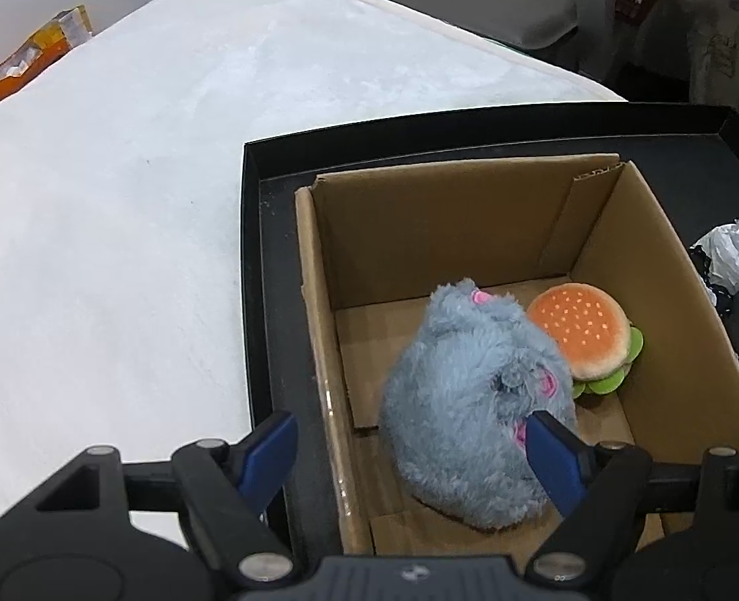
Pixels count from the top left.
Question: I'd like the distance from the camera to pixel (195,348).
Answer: ~27.8 centimeters

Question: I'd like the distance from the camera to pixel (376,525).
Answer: ~21.4 centimeters

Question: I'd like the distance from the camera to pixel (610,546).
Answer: ~6.0 centimeters

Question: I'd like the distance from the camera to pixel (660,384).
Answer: ~20.3 centimeters

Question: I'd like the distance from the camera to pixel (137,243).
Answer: ~32.4 centimeters

